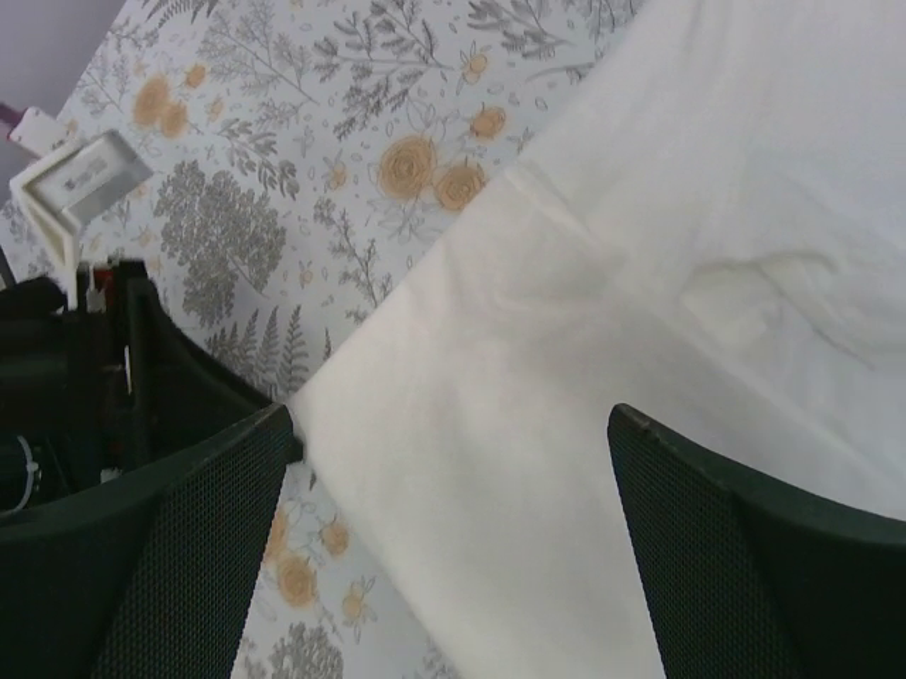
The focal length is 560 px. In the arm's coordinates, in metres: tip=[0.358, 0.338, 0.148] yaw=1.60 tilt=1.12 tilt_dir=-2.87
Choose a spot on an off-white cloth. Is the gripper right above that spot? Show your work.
Off-white cloth: pixel (687, 258)
Where the gripper would land: (577, 431)
Gap right in the image ≈ 0.055 m
Gap up in the image ≈ 0.076 m
Image right, in the arm's axes = (cos(yaw), sin(yaw)) = (cos(1.60), sin(1.60)) = (-0.029, 1.000)
Image up, in the arm's axes = (-sin(yaw), cos(yaw)) = (-1.000, -0.029)
Move = gap right × image right + gap up × image up = 0.055 × (-0.029, 1.000) + 0.076 × (-1.000, -0.029) = (-0.078, 0.053) m
Target = tip + move = (0.358, 0.338) + (-0.078, 0.053) = (0.280, 0.391) m
Distance to move = √((-0.078)² + 0.053²) = 0.094 m
Lined up (within 0.02 m)? 0.094 ≥ 0.02, so no
